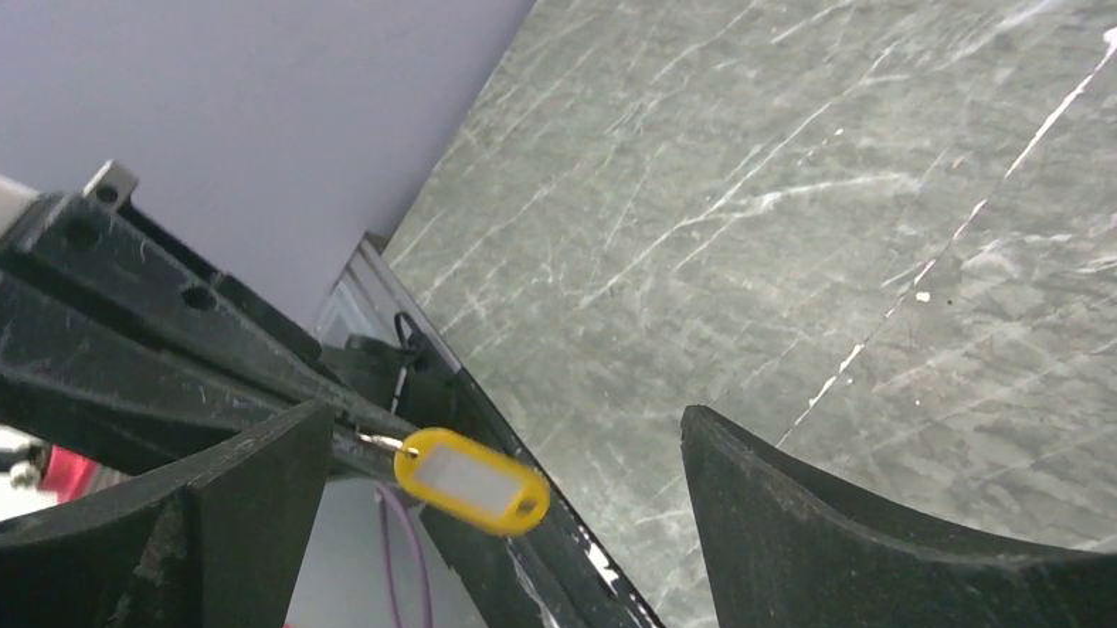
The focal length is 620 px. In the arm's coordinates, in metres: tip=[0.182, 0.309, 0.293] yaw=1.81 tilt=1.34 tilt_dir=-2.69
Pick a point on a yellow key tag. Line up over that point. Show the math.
Yellow key tag: pixel (459, 475)
Where the gripper would land: (852, 512)
Error right in the picture ≈ -0.029 m
Error up in the picture ≈ -0.010 m, ignoring height (the point only appears above the landing spot because of the viewpoint)
Picture right, in the arm's axes = (cos(yaw), sin(yaw)) = (cos(1.81), sin(1.81)) = (-0.237, 0.972)
Picture up, in the arm's axes = (-sin(yaw), cos(yaw)) = (-0.972, -0.237)
Move = error right × picture right + error up × picture up = -0.029 × (-0.237, 0.972) + (-0.010) × (-0.972, -0.237) = (0.017, -0.026) m
Goal = tip + move = (0.182, 0.309) + (0.017, -0.026) = (0.199, 0.283) m
Distance to move = √(0.017² + (-0.026)²) = 0.031 m
Already lined up (within 0.02 m)? 0.031 ≥ 0.02, so no
